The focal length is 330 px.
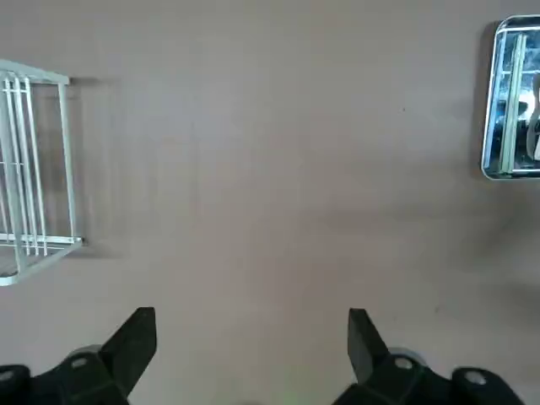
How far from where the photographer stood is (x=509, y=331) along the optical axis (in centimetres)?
65.2

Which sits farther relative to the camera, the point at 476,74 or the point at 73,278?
the point at 73,278

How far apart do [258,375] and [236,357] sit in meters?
0.062

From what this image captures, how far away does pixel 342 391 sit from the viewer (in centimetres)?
69.2

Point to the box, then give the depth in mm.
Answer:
[510, 96], 560 mm

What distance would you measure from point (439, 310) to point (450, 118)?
0.371 m

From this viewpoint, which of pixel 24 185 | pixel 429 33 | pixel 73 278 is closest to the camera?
pixel 429 33

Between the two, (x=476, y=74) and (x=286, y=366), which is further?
(x=286, y=366)

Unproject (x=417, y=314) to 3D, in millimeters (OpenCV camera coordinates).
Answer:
(291, 214, 650)

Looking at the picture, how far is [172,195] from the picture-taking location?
614mm

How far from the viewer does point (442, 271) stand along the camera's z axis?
2.067 feet

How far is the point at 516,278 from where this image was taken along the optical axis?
628 mm

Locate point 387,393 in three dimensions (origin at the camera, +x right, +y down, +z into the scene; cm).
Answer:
(2.8, 4.5, 7.9)

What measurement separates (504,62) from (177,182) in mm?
607

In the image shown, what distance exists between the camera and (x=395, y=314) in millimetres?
651

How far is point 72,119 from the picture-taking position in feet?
1.936

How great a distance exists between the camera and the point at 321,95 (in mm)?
570

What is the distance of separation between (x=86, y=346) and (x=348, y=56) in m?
0.772
